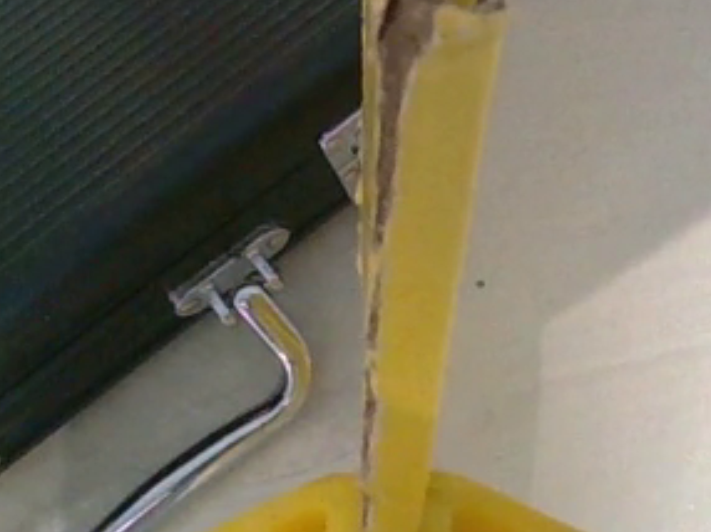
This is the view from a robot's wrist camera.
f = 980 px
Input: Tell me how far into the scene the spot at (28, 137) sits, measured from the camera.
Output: About 24.5 cm
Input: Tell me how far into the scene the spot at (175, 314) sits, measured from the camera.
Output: About 26.4 cm
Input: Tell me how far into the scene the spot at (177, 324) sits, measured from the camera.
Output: About 26.9 cm
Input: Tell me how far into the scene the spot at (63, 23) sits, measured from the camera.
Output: About 25.6 cm
